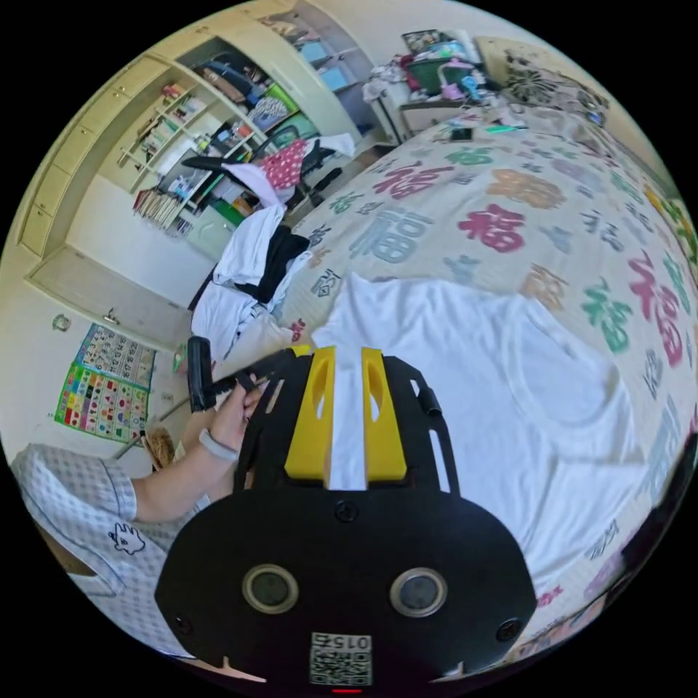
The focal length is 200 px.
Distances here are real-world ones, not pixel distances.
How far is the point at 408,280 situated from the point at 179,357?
2.07 metres

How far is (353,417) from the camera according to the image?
0.30m

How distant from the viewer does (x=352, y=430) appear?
0.30 metres

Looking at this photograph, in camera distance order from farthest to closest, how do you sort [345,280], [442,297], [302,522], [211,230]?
[211,230] > [345,280] > [442,297] > [302,522]

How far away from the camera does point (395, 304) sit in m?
0.33

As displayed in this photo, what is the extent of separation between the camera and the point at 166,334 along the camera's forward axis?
1797 mm

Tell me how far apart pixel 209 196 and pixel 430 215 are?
2237 mm

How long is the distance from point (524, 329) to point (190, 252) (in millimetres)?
2885

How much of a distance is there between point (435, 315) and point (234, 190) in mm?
2424

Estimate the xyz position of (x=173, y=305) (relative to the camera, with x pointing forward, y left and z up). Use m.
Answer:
(2.156, 2.433, 0.691)

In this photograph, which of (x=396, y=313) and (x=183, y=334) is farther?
(x=183, y=334)

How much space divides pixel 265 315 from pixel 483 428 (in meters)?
0.46

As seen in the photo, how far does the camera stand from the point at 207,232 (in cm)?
151.2

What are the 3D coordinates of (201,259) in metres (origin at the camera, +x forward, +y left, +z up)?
(1.946, 1.800, 1.171)

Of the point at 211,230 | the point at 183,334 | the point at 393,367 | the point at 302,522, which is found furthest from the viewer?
the point at 183,334

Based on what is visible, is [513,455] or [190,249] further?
[190,249]

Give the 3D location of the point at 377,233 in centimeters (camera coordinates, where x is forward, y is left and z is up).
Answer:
(41.1, -6.1, 27.5)

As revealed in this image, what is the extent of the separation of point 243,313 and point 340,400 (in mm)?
329

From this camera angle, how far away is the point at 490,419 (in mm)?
212

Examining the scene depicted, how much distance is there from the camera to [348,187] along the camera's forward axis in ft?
1.90

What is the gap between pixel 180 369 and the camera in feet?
5.00

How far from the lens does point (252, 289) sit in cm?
44.3

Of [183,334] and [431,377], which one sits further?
[183,334]
